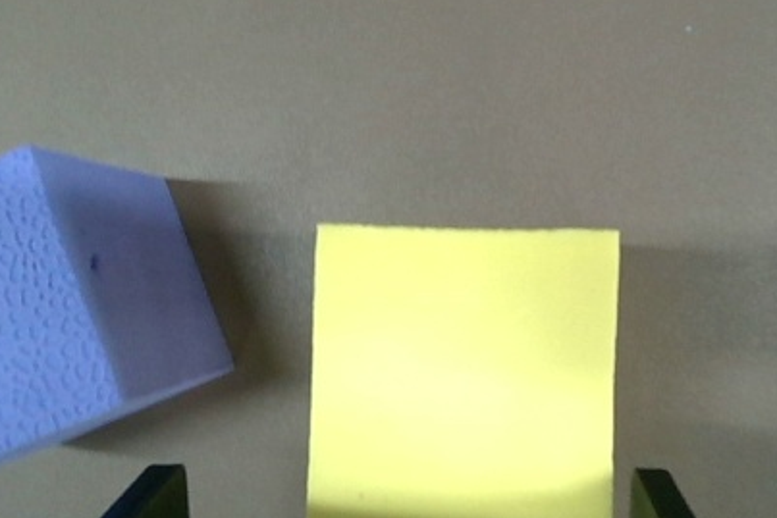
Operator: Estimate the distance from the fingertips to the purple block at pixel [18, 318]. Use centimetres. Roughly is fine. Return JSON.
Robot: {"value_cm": 9}
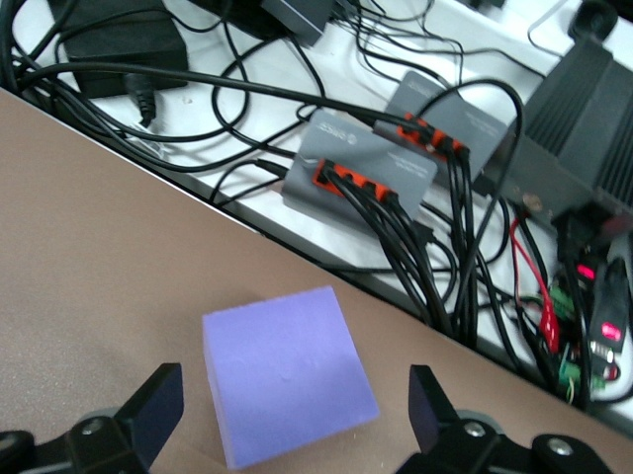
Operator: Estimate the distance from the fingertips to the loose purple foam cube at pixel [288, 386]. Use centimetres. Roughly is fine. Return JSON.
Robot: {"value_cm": 1}
